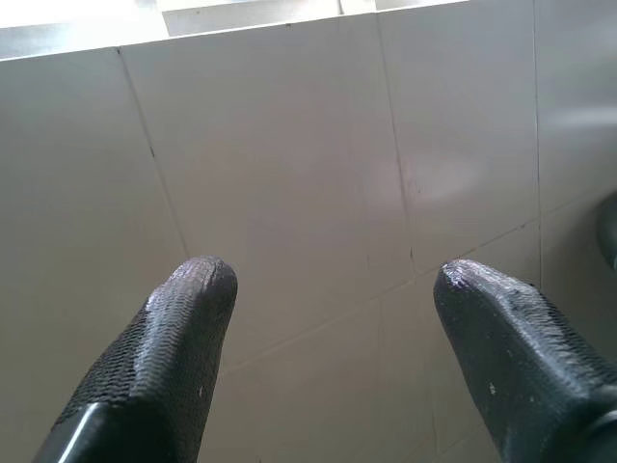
- pixel x=408, y=95 depth (from camera): 0.341 m
- distance camera to pixel x=269, y=362: 0.337 m
- shallower of pixel x=377, y=39 and pixel x=201, y=290: pixel x=201, y=290
- pixel x=93, y=170 range from camera: 0.243 m
- pixel x=201, y=290–pixel x=269, y=362 distance: 0.277 m
